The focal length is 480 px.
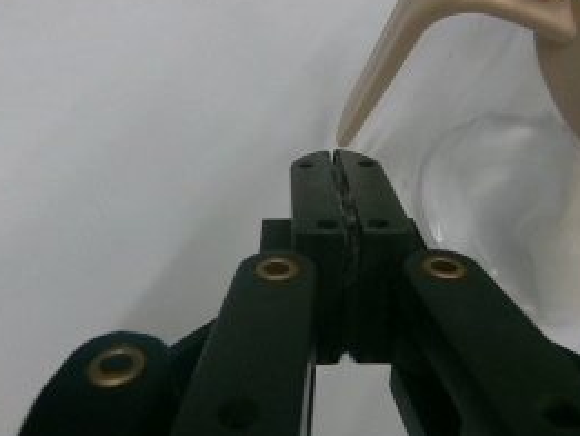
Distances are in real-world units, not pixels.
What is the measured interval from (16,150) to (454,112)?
0.156 m

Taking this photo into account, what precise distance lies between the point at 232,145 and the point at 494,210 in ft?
0.314

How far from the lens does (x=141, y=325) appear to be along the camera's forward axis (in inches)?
5.61

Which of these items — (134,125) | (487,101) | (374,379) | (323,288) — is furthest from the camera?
(487,101)

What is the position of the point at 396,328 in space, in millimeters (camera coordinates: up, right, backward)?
(-19, 18, -83)

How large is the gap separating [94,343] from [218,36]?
0.146 m

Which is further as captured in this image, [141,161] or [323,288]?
[141,161]

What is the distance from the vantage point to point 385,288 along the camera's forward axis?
8.4cm

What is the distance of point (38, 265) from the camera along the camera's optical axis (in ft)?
0.476

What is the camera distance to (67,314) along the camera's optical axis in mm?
141

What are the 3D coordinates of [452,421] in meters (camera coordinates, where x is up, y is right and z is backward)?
(-0.029, 0.023, -0.069)

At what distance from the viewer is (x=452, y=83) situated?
18.8 cm

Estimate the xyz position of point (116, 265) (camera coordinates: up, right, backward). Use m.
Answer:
(-0.014, -0.053, -0.148)

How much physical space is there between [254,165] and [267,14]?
68 mm

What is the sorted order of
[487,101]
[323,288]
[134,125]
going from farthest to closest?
1. [487,101]
2. [134,125]
3. [323,288]

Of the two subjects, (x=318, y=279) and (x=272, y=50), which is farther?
(x=272, y=50)

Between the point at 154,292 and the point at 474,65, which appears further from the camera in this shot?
the point at 474,65

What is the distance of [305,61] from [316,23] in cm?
2.0

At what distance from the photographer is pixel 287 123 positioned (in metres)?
0.173

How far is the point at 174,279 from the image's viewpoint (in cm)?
14.8

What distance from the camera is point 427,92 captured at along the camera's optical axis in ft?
0.607

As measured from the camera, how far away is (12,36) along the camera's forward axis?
0.172 m

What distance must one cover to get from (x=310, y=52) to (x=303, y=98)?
0.022 metres
